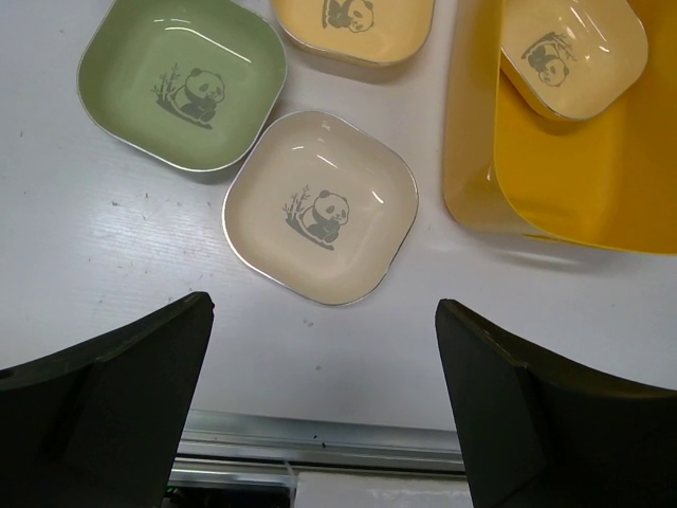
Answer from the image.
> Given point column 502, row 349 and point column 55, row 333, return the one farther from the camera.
Point column 55, row 333.
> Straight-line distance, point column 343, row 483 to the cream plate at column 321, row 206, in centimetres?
Approx. 23.8cm.
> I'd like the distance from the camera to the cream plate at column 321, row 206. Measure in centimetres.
Approx. 36.9cm.
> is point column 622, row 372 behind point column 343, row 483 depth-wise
Yep.
